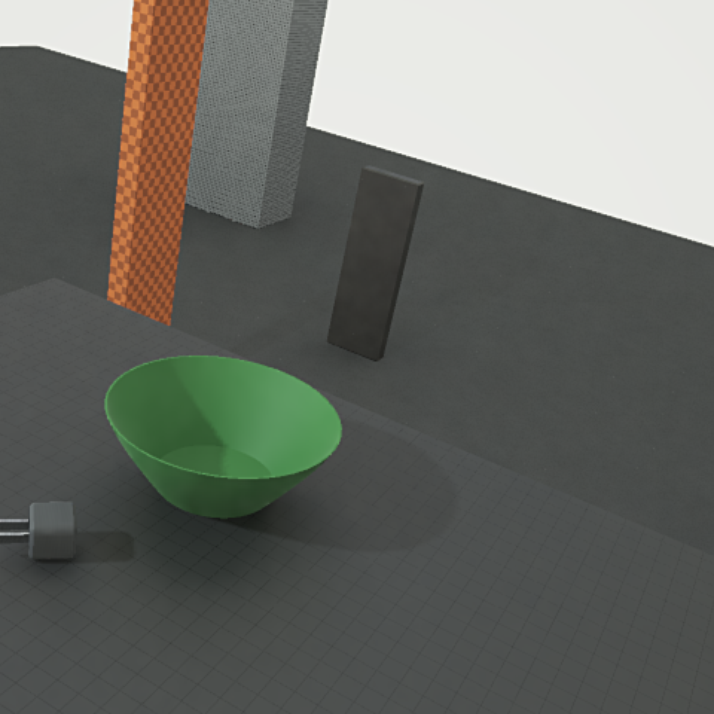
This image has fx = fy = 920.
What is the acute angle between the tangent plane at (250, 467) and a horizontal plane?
0°
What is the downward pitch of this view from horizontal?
25°
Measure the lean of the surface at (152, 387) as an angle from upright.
31°
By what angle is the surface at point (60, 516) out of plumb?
88°
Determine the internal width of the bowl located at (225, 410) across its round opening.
16 cm
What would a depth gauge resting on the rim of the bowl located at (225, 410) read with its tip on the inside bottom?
6 cm
